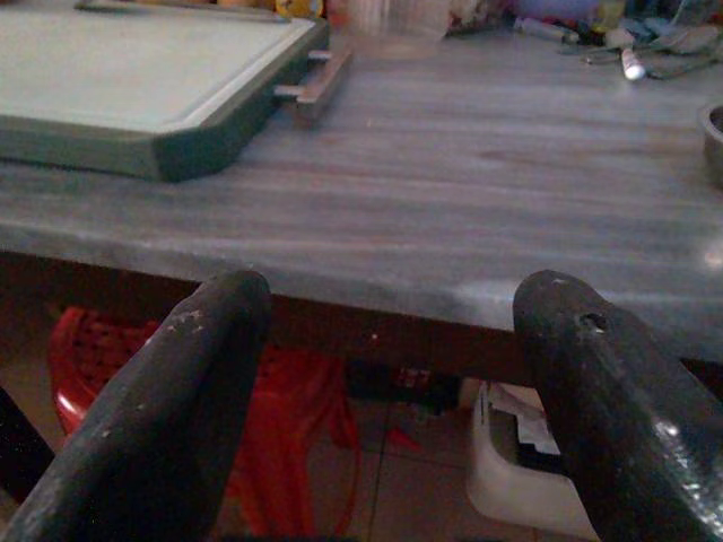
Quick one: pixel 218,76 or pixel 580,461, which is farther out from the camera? pixel 218,76
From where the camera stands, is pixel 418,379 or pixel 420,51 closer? pixel 420,51
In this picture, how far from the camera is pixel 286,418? about 16.3 inches
